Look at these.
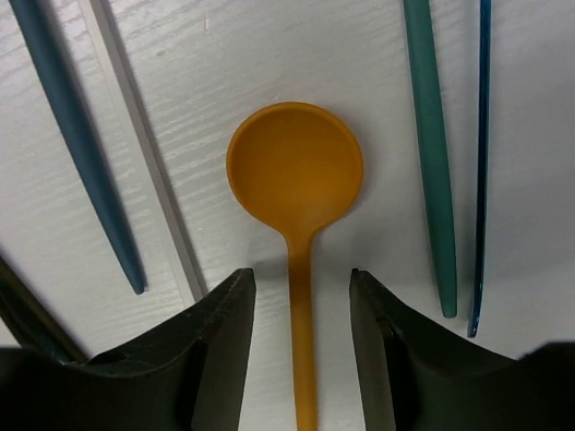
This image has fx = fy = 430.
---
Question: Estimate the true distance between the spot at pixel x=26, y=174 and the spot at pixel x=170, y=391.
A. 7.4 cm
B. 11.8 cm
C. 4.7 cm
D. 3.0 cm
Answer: B

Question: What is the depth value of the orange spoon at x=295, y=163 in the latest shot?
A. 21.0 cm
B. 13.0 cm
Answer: B

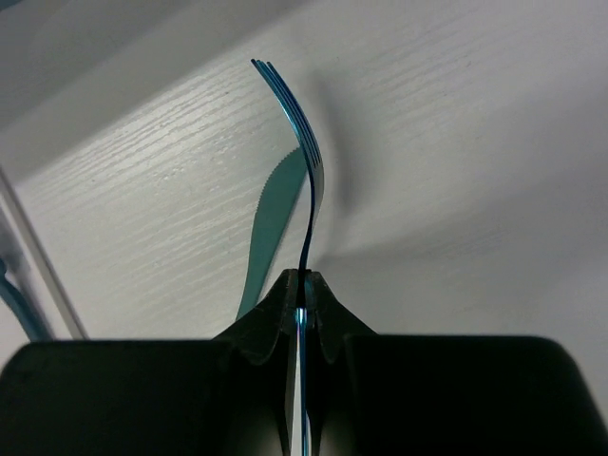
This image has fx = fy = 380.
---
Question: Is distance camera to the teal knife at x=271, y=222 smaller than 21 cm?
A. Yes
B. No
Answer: A

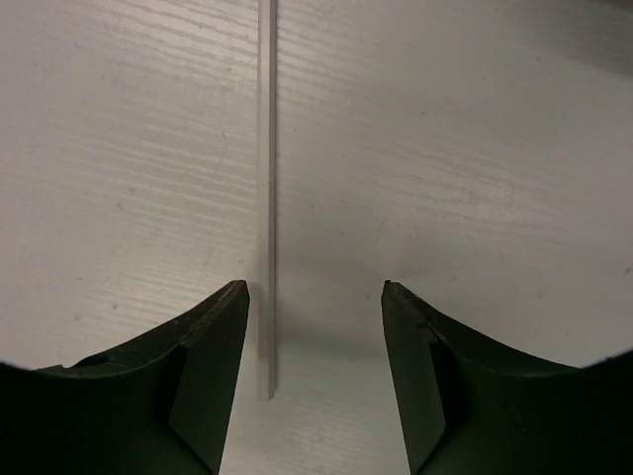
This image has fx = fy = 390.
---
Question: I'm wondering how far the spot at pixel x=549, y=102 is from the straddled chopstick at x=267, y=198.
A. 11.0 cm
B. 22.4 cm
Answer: A

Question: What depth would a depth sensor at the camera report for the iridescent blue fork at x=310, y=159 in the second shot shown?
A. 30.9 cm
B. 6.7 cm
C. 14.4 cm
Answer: C

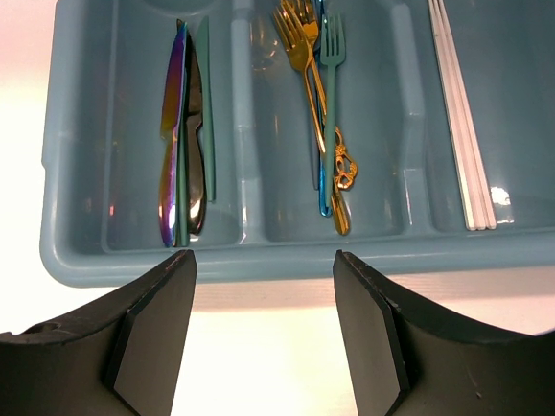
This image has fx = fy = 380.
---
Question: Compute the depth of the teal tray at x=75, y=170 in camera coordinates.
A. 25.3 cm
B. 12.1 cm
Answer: A

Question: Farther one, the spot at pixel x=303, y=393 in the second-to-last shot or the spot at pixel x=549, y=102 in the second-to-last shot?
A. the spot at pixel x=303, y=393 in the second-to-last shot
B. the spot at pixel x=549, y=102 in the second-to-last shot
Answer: A

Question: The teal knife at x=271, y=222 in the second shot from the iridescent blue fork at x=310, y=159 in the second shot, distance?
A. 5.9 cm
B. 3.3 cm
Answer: B

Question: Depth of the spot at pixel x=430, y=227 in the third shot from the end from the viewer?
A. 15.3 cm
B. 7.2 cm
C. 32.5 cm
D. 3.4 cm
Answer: A

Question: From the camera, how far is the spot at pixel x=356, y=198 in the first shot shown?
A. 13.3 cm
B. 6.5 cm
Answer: A

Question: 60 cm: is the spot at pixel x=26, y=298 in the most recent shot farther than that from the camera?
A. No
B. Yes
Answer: A

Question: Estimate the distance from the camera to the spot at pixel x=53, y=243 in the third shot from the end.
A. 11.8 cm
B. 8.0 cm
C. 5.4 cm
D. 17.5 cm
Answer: D

